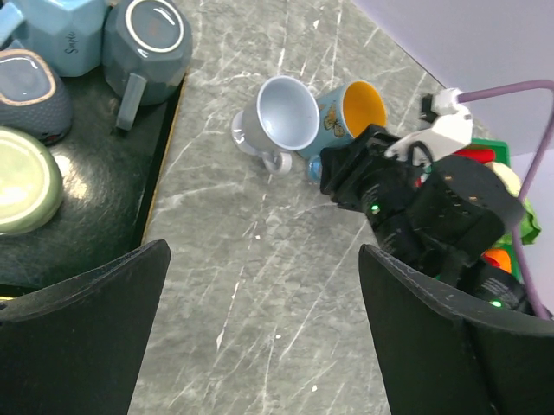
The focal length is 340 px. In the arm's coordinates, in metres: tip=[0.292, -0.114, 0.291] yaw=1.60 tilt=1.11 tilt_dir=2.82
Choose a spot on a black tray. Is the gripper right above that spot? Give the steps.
Black tray: pixel (110, 168)
Going straight down, the gripper lands at: (131, 247)
Gap right in the image ≈ -0.028 m
Gap up in the image ≈ 0.086 m
Image right, in the arm's axes = (cos(yaw), sin(yaw)) = (cos(1.60), sin(1.60)) = (-0.029, 1.000)
Image up, in the arm's axes = (-sin(yaw), cos(yaw)) = (-1.000, -0.029)
Move = gap right · image right + gap up · image up = -0.028 · (-0.029, 1.000) + 0.086 · (-1.000, -0.029) = (-0.085, -0.030) m
Goal = tip + move = (0.292, -0.114) + (-0.085, -0.030) = (0.207, -0.144) m
Length of the move = √((-0.085)² + (-0.030)²) = 0.090 m
Lined up (within 0.02 m)? 0.090 ≥ 0.02, so no
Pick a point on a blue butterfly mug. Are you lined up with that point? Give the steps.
Blue butterfly mug: pixel (352, 107)
Going straight down, the gripper lands at: (131, 247)
Gap right in the image ≈ 0.250 m
Gap up in the image ≈ 0.190 m
Image right, in the arm's axes = (cos(yaw), sin(yaw)) = (cos(1.60), sin(1.60)) = (-0.029, 1.000)
Image up, in the arm's axes = (-sin(yaw), cos(yaw)) = (-1.000, -0.029)
Move = gap right · image right + gap up · image up = 0.250 · (-0.029, 1.000) + 0.190 · (-1.000, -0.029) = (-0.197, 0.244) m
Goal = tip + move = (0.292, -0.114) + (-0.197, 0.244) = (0.095, 0.130) m
Length of the move = √((-0.197)² + 0.244²) = 0.314 m
Lined up (within 0.02 m)? 0.314 ≥ 0.02, so no
